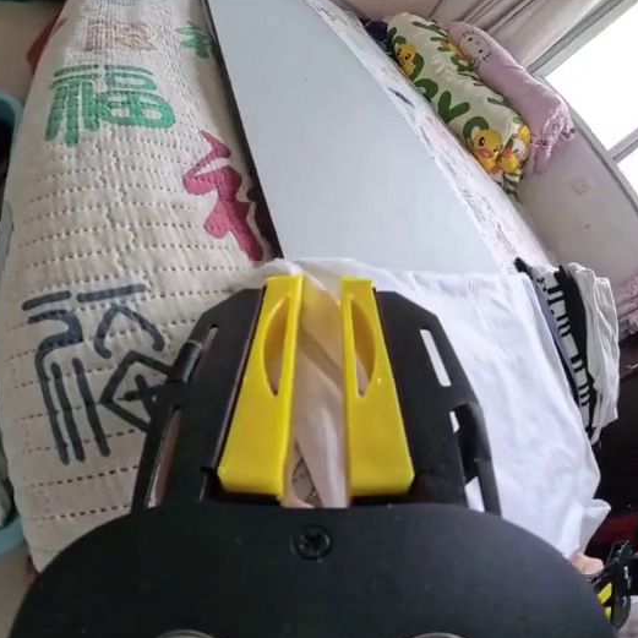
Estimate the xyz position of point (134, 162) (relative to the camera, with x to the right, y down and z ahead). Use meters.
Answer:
(-0.163, -0.133, 0.254)

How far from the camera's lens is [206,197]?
28.6 cm

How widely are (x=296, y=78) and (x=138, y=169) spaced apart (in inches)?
16.82

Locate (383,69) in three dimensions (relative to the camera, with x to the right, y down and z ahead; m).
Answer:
(0.330, -1.230, 1.401)

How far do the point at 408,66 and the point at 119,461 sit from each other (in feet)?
8.586

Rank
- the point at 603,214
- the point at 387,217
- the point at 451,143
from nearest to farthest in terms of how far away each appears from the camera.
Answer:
the point at 387,217 < the point at 451,143 < the point at 603,214

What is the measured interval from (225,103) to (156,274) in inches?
11.53

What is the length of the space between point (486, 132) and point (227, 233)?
208.0 cm

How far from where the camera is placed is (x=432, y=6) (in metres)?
2.428

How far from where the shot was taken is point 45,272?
18.5 cm

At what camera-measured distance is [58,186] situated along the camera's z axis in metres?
0.211

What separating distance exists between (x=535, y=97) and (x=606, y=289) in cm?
160.7

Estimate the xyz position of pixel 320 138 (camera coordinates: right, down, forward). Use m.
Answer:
(0.002, -0.259, 0.452)

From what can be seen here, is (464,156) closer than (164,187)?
No

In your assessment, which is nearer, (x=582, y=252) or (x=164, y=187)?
(x=164, y=187)

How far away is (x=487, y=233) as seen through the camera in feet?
3.042

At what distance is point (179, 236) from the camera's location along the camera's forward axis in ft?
0.816

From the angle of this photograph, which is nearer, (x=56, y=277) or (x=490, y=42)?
(x=56, y=277)

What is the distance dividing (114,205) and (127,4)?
49.4 cm

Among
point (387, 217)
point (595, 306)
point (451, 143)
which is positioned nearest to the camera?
point (387, 217)

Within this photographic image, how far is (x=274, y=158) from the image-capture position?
1.163ft

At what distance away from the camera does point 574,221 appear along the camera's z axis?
218.5 cm

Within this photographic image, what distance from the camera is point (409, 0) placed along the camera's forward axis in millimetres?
2309
